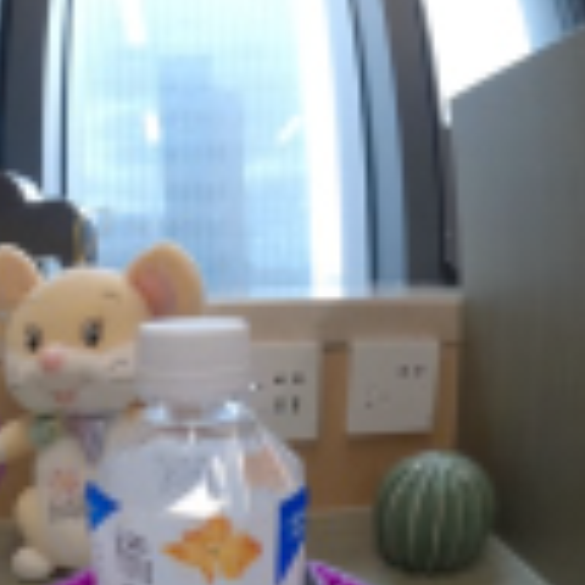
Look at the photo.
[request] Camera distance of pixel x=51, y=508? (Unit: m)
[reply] About 0.334 metres
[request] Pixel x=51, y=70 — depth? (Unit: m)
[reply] About 0.923 metres
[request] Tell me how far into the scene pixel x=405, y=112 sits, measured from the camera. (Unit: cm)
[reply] About 104.6 centimetres
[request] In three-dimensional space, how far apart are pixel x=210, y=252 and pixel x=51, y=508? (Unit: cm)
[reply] About 80.8 centimetres
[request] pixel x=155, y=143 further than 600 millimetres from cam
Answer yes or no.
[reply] Yes
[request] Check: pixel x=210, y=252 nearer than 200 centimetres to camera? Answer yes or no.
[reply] Yes
